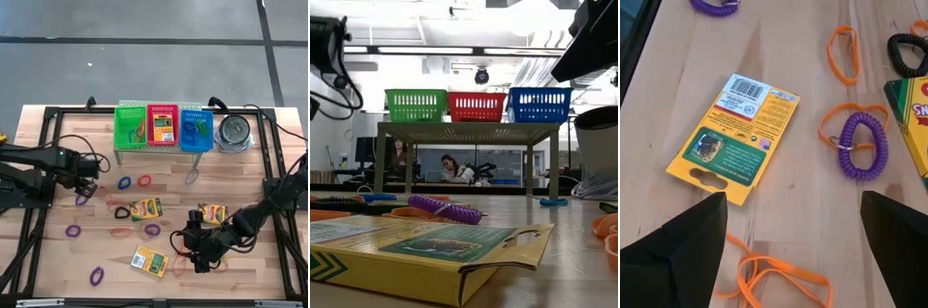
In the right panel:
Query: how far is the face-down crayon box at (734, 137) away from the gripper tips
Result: 13.9 centimeters
